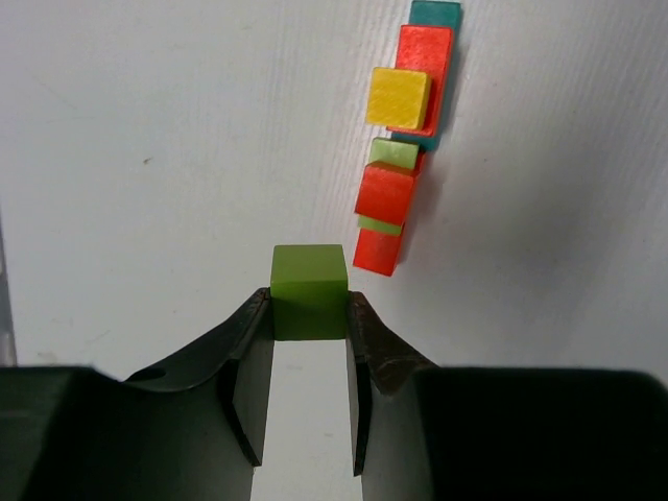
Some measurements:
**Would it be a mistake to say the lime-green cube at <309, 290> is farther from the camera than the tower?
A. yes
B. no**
A. yes

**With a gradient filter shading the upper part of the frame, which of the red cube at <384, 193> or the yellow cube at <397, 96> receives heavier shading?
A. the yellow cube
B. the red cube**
A. the yellow cube

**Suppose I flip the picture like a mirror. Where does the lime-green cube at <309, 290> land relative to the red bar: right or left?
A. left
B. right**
B. right

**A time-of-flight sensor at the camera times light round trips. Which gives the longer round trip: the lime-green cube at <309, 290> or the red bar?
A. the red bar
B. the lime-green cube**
A. the red bar

